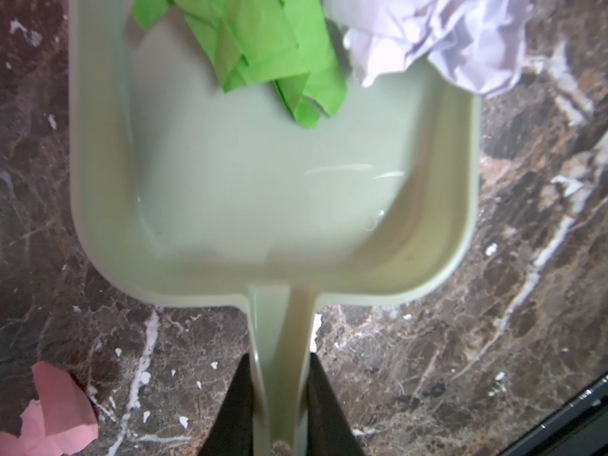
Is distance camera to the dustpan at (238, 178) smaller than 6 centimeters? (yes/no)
No

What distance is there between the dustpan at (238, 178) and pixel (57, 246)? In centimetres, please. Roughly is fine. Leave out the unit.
10

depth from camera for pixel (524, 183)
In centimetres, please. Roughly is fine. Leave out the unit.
12

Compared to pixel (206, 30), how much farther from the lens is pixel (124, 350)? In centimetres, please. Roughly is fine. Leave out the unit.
6

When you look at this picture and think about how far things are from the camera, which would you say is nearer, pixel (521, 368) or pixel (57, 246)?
pixel (57, 246)

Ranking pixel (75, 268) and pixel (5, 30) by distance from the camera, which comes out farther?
pixel (75, 268)

